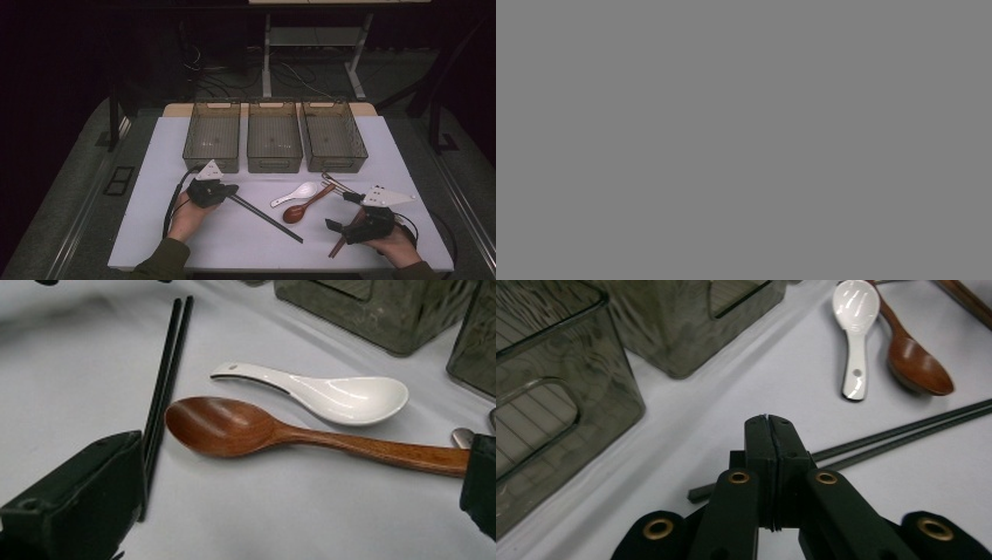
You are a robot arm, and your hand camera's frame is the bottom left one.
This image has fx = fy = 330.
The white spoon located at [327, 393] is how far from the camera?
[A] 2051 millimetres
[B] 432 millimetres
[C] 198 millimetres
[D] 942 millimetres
C
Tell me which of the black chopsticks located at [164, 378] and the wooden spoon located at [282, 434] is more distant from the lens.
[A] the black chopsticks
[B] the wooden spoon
A
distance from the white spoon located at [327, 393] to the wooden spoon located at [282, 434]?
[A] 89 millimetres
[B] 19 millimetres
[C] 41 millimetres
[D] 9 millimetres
C
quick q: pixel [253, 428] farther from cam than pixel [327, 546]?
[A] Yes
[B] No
A
